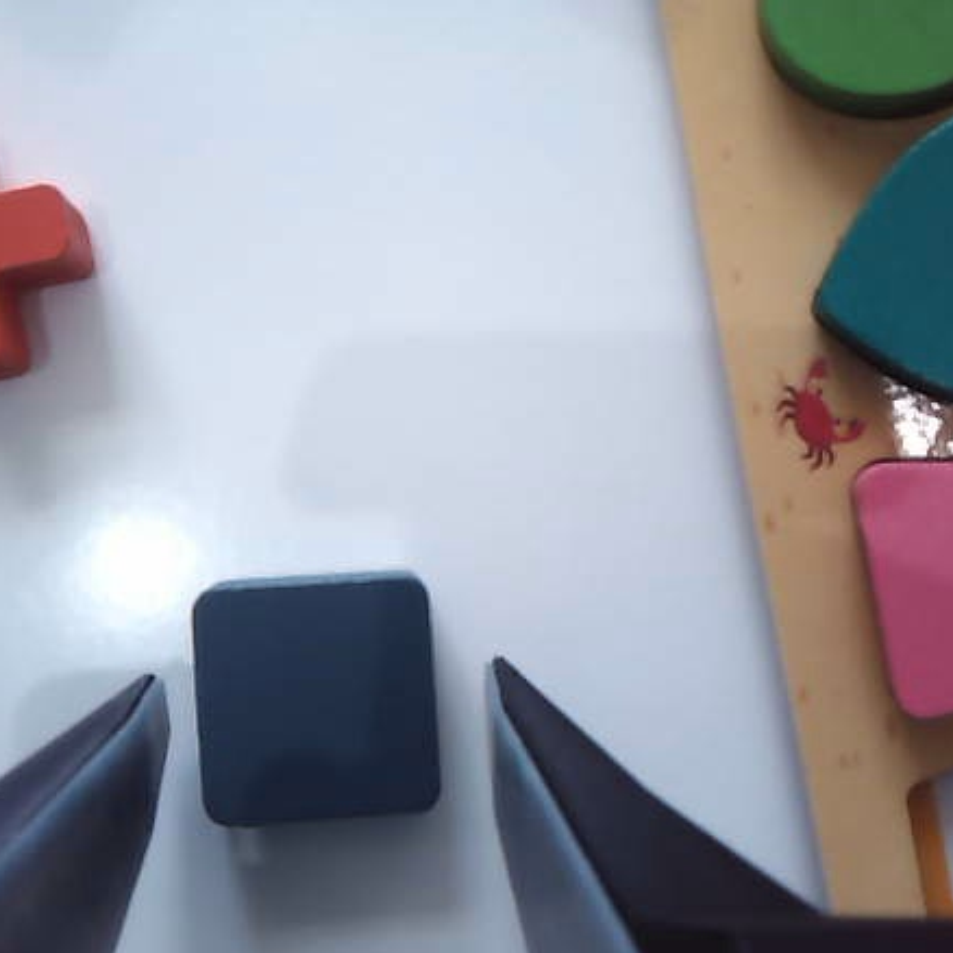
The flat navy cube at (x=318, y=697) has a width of 35 millimetres.
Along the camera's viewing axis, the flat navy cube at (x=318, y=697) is 144 millimetres out.
